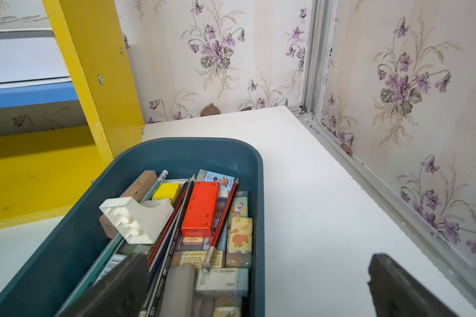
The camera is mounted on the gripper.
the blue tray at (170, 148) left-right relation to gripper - Left
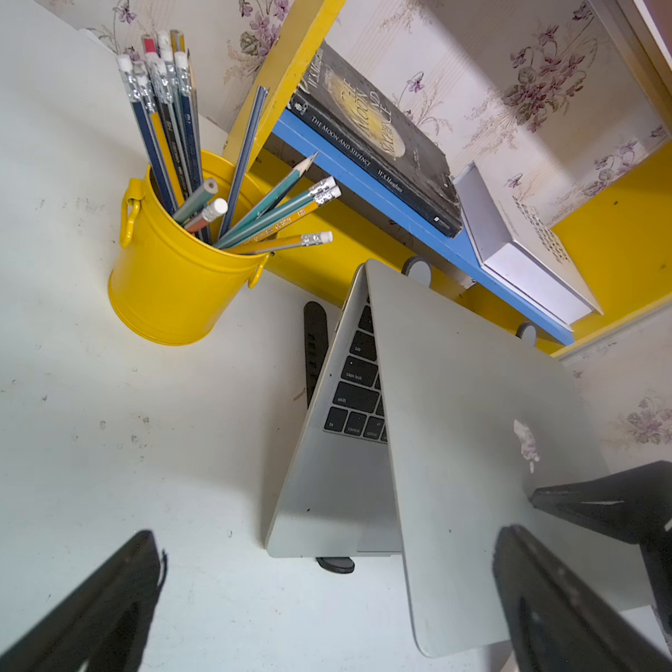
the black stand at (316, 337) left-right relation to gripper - Left
